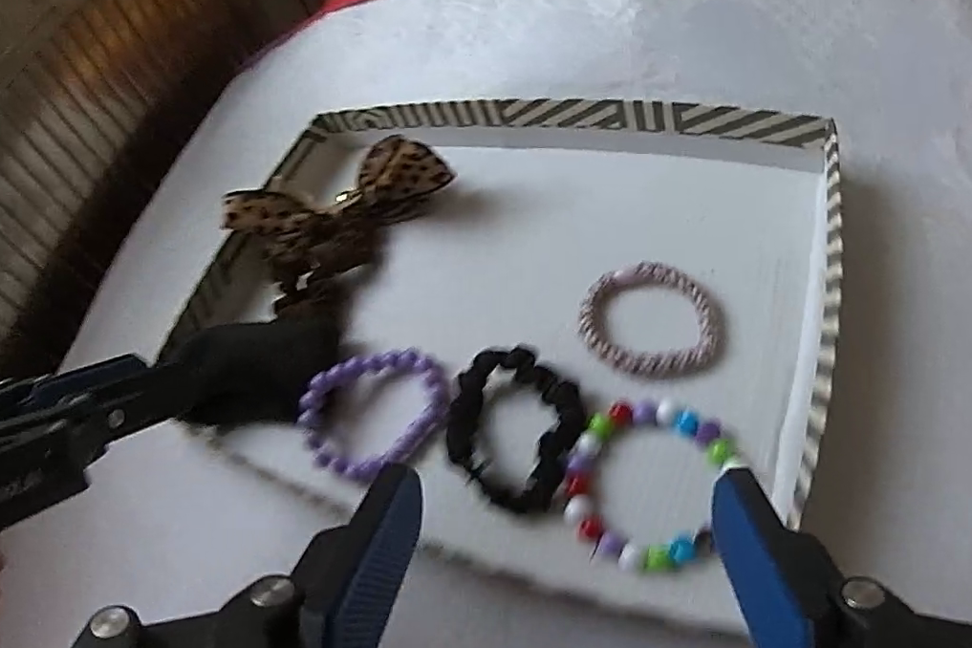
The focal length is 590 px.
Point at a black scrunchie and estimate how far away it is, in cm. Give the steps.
Pixel: (558, 395)
Opposite edges: (484, 492), (537, 362)
Span in the image = √((537 − 484)² + (492 − 362)²) = 140 px
True span ≈ 5.8 cm
Distance = focal length × true span ÷ span in the image = 590 × 5.8 ÷ 140 = 24.4 cm
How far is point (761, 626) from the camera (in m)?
0.08
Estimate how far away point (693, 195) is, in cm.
28.3
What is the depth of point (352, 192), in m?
0.33
